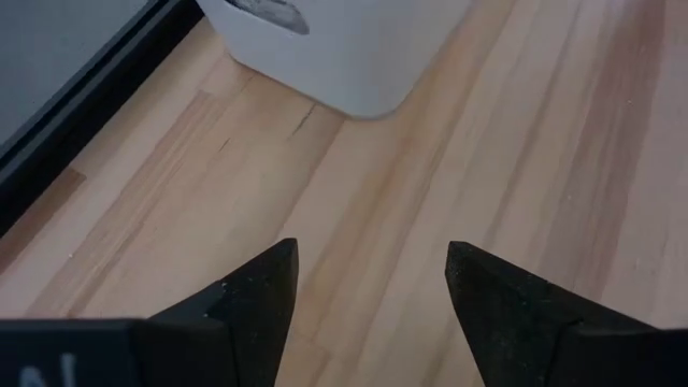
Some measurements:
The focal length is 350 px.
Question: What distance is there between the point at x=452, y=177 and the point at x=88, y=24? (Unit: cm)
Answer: 26 cm

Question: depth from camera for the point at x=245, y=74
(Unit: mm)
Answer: 211 mm

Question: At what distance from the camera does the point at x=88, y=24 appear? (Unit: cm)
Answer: 23 cm

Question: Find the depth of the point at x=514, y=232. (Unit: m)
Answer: 0.16 m

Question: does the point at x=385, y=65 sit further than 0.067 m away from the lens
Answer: yes

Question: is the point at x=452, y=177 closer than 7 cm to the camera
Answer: no

